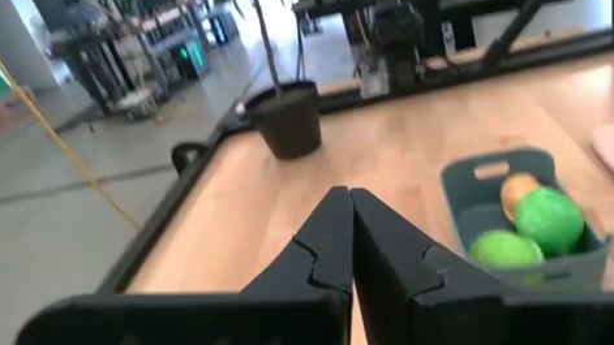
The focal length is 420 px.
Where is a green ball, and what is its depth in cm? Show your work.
Pixel: (550, 218)
Edge pixels: (534, 240), (569, 198)
Size in pixels = √((569 - 534)² + (240 - 198)²) = 55 px
Physical size ≈ 4.6 cm
Depth = focal length × physical size / size in pixels = 420 × 4.6 / 55 = 35.1 cm
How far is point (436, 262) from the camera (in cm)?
6.7
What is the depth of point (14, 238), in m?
2.754
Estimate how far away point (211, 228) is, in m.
0.562
